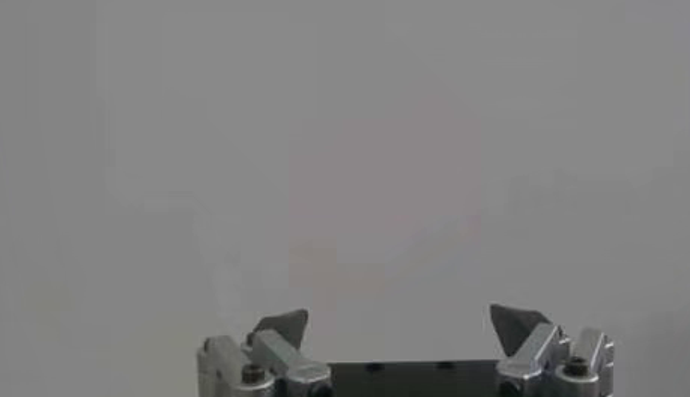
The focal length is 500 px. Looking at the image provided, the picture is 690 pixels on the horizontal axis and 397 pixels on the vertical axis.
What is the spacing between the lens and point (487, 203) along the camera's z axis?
0.490 m

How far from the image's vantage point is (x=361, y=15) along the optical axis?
515 millimetres

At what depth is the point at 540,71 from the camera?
513 mm

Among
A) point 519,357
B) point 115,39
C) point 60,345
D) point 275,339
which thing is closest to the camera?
point 519,357

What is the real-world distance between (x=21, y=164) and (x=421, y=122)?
37.4 cm

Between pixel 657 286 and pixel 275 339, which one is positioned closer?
pixel 275 339

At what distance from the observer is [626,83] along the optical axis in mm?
512

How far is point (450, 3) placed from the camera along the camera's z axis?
51.2cm

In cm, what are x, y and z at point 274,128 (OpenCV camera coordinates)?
(-6.8, -6.8, 49.2)

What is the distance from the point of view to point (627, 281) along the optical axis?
1.568ft

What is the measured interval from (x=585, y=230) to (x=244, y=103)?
0.366 meters

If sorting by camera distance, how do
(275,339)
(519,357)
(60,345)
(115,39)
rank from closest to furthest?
(519,357), (275,339), (60,345), (115,39)

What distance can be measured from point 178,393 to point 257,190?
0.193 m

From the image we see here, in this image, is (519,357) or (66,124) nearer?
(519,357)

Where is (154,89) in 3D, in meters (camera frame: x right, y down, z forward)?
(-0.181, -0.104, 0.492)

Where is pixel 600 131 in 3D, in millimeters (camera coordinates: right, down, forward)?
(273, -71, 507)

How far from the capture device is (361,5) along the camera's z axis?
1.694 ft

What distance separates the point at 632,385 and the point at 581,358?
15.20 inches

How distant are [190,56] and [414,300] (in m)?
0.320

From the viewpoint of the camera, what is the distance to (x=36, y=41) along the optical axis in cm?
49.5

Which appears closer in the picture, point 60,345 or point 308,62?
point 60,345

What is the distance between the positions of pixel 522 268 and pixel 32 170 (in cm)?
46.9

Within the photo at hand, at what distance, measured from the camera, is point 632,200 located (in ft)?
1.626
